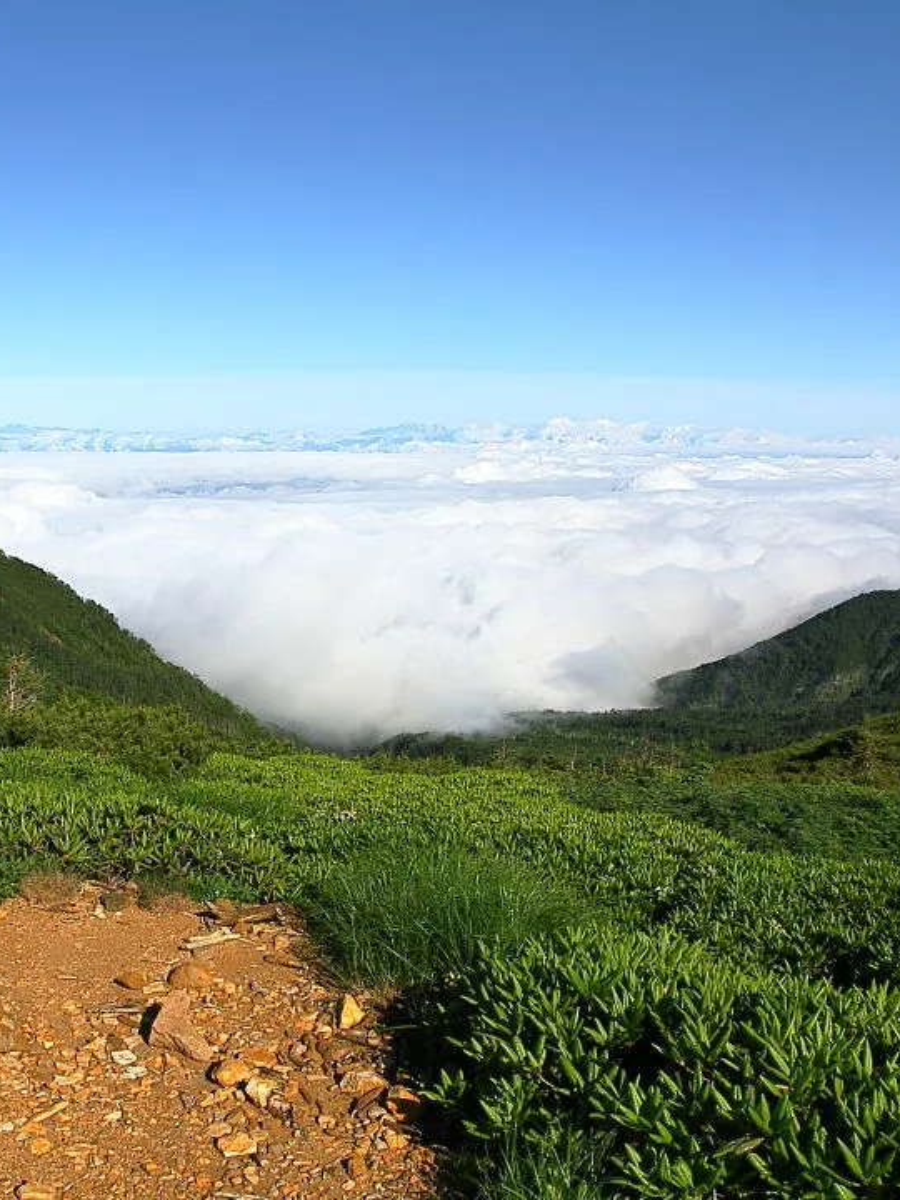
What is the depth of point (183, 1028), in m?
4.273
